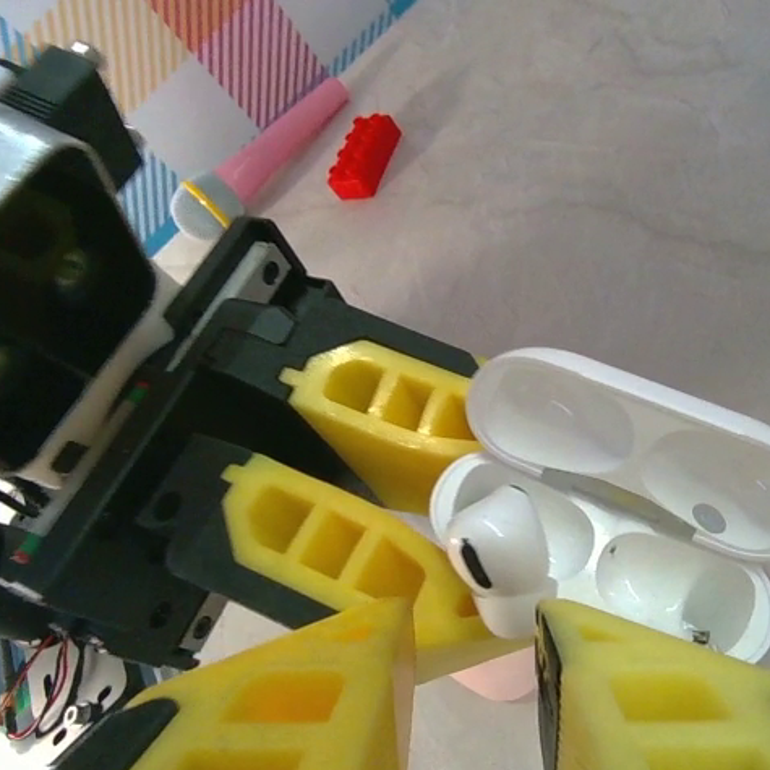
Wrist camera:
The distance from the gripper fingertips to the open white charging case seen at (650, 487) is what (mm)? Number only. 37
